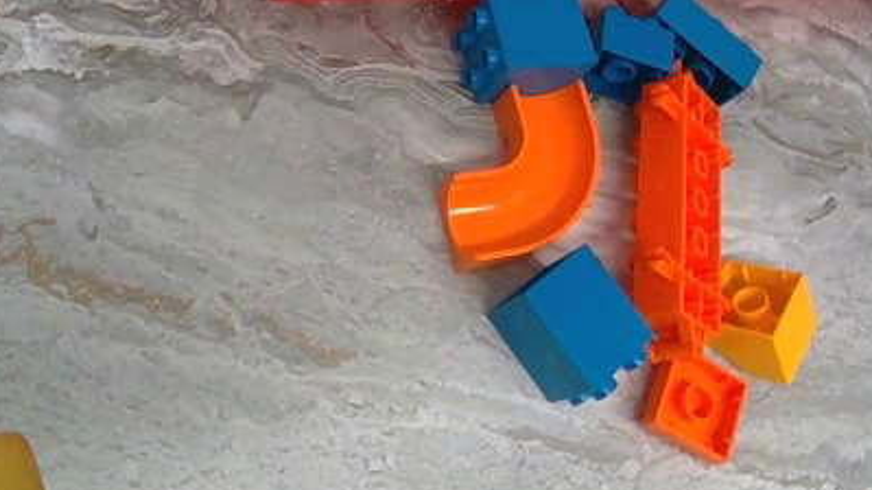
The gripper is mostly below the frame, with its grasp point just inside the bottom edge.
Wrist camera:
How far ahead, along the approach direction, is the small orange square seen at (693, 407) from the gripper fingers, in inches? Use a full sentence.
Depth-wise, along the approach, the small orange square seen at (693, 407) lies in front of the fingers by 6.8 in.
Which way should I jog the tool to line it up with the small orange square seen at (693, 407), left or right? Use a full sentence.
To line up with the small orange square seen at (693, 407), the gripper must shift right.
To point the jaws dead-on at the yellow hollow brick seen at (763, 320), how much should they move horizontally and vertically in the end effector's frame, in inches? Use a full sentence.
In the gripper's frame, pointing the fingers straight at the yellow hollow brick seen at (763, 320) calls for a shift of 4.3 in right and 4.6 in down.
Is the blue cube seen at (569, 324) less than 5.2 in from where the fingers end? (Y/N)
N
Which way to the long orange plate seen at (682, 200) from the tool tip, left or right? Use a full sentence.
From the hand's current position, the long orange plate seen at (682, 200) is to the right.
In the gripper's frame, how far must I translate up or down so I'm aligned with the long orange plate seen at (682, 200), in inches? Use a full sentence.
The up/down offset of the long orange plate seen at (682, 200) from the tool axis, in the gripper frame, is 3.0 in down.
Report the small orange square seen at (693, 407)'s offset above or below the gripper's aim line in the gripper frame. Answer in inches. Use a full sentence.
The TCP, moving up or down in gripper coordinates to center on the small orange square seen at (693, 407), needs to go 5.6 in down.
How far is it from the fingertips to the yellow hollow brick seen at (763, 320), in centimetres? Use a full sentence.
The yellow hollow brick seen at (763, 320) sits 24.8 cm from the gripper's fingertips.
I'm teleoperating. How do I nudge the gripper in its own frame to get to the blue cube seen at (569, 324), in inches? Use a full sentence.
Measured from the fingertips in the tool frame, the blue cube seen at (569, 324) lies 1.4 in right, 3.8 in down and 6.3 in forward.
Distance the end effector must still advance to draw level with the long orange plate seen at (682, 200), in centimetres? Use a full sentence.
The along-axis distance from the fingertips to the long orange plate seen at (682, 200) works out to 20.4 cm.
